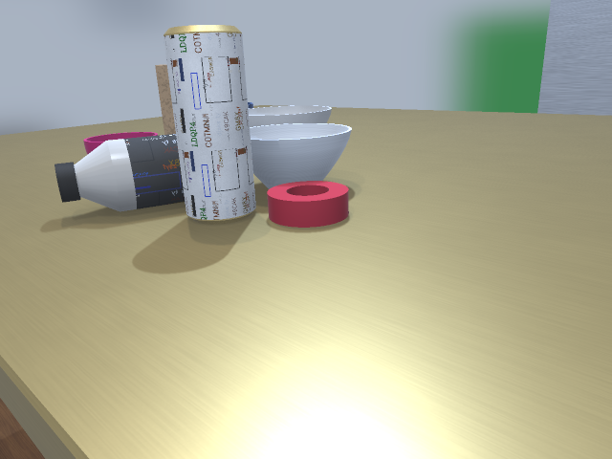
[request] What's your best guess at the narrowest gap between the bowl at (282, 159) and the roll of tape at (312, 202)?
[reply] 1.7 cm.
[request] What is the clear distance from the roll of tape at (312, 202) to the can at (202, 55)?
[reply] 1.1 cm.
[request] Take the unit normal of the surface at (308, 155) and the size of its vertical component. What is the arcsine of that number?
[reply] 27°.
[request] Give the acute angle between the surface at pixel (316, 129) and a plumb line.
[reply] 18°.
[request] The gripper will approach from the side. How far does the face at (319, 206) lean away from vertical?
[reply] 1°.
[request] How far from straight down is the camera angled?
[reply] 71°.
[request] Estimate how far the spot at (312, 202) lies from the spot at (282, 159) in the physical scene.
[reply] 7.5 cm.
